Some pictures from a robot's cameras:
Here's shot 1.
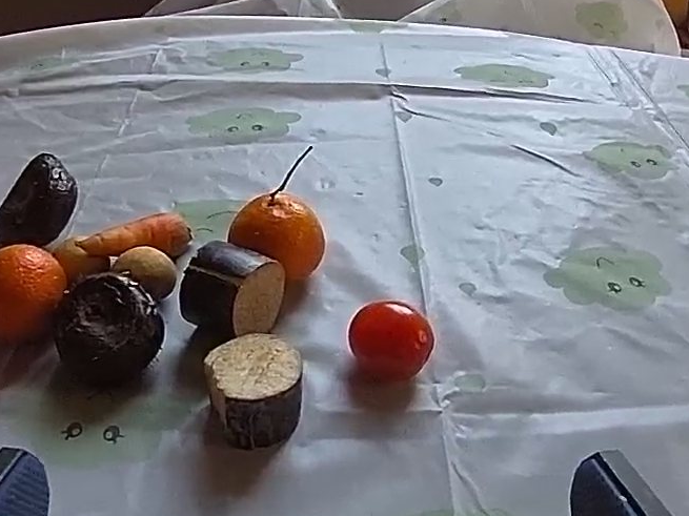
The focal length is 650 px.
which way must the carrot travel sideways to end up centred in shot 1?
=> right
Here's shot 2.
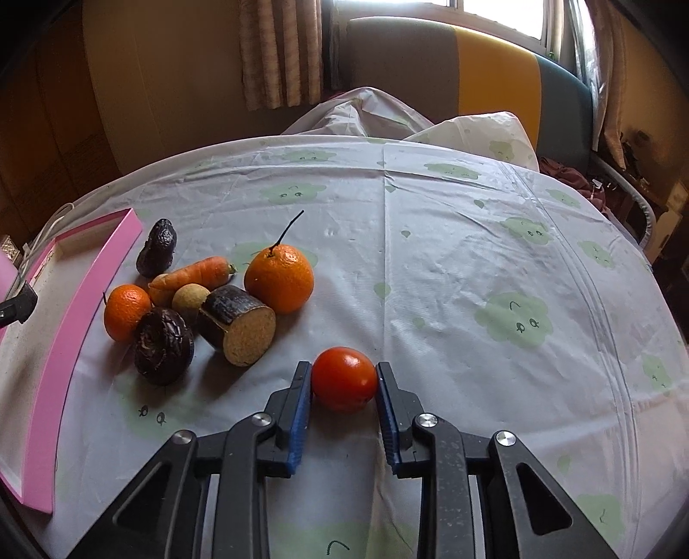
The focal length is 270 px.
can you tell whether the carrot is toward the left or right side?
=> left
